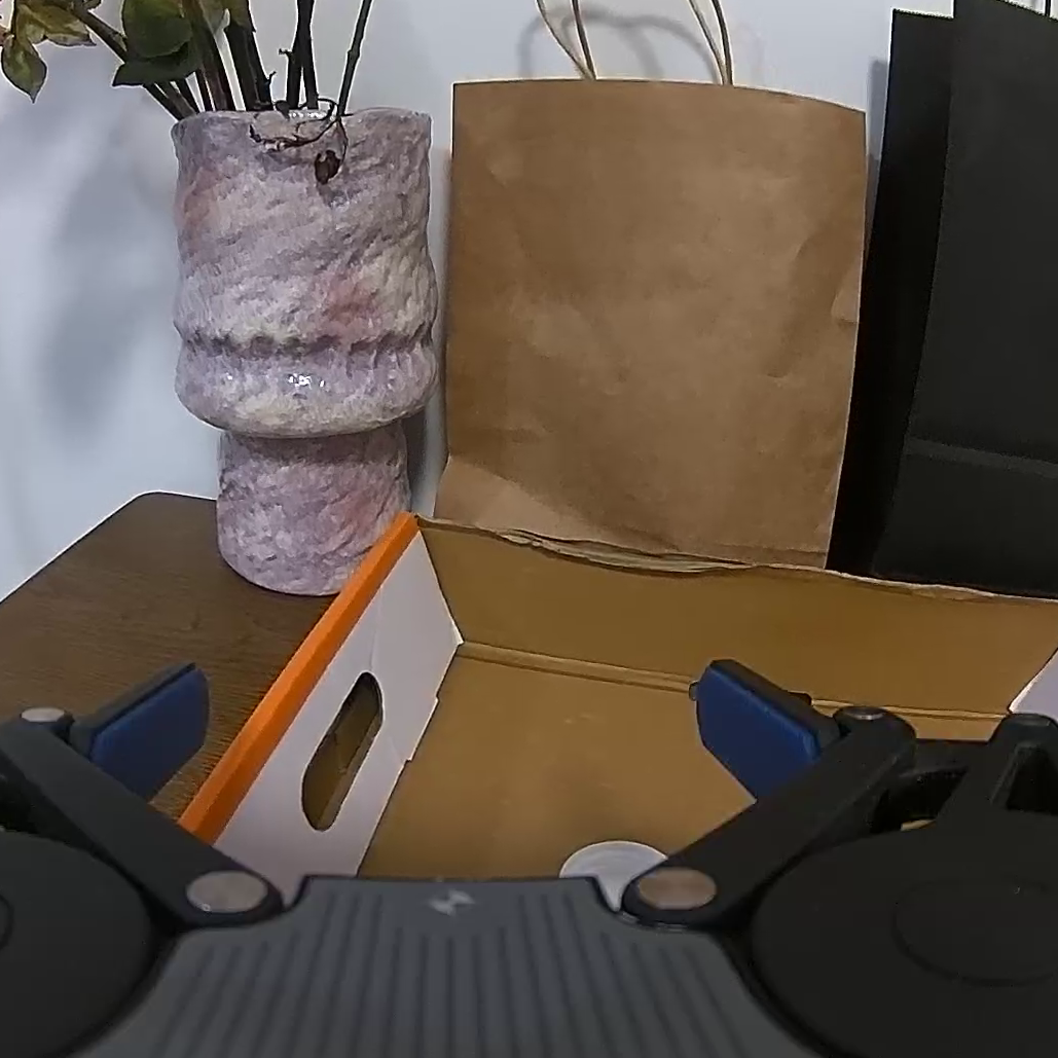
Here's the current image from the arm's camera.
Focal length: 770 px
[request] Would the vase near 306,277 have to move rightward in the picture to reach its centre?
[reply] yes
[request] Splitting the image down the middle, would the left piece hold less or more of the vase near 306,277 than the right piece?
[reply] more
